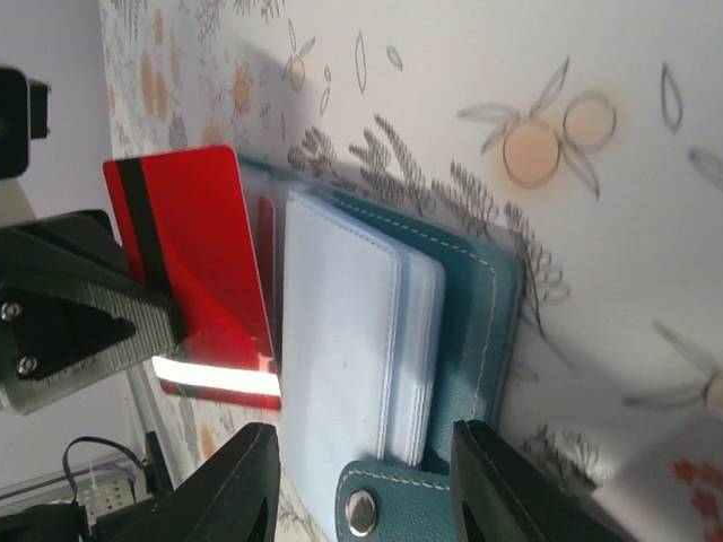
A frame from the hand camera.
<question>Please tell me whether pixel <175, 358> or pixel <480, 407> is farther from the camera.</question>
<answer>pixel <175, 358></answer>
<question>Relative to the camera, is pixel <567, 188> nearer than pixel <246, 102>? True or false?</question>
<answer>true</answer>
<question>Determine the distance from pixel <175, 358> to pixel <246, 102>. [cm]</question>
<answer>9.7</answer>
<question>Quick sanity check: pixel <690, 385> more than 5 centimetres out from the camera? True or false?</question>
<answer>true</answer>
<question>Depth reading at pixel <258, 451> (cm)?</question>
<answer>8.0</answer>
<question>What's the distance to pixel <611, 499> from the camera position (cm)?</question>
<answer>7.6</answer>
